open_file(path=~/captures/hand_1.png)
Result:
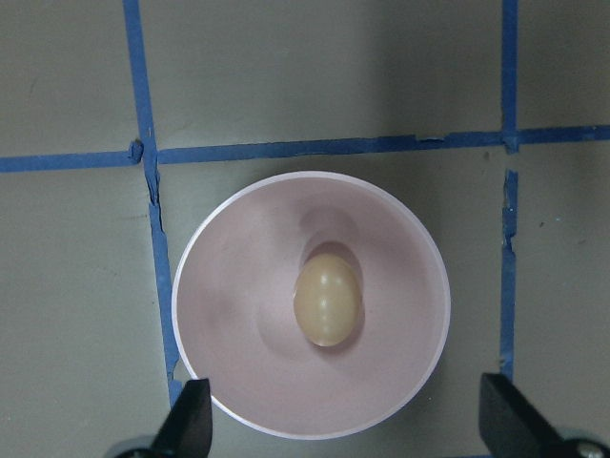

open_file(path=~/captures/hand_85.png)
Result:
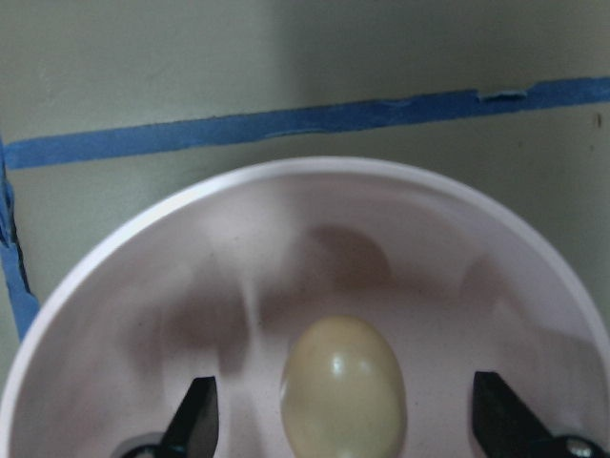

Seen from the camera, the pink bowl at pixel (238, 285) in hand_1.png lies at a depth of 0.268 metres.
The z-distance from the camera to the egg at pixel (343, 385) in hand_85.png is 0.145 metres.
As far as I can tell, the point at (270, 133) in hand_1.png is 0.266 metres from the camera.
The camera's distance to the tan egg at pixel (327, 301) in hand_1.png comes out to 0.244 metres.
